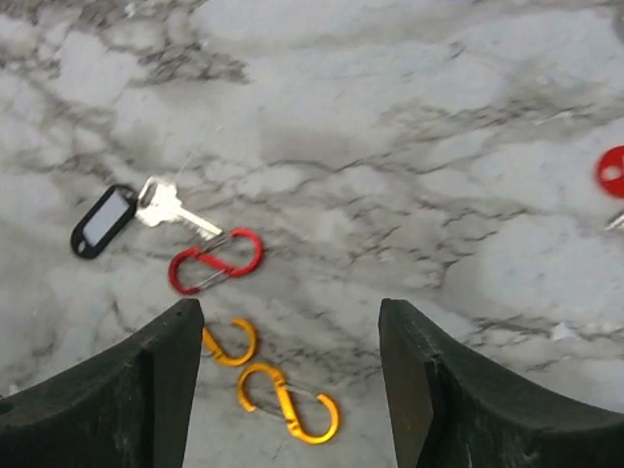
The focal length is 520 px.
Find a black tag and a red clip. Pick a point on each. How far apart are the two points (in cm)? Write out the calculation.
Black tag: at (113, 212), depth: about 27.7 cm
Red clip: at (200, 255), depth: about 25.6 cm
Difference across the image: about 5.6 cm
Depth difference = 27.7 - 25.6 = 2.1 cm
Straight-line distance = sqrt(difference across the image^2 + depth difference^2) = sqrt(5.6^2 + 2.1^2) = 6.0 cm
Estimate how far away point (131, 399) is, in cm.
8.9
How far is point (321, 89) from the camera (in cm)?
25.5
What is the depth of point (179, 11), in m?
0.285
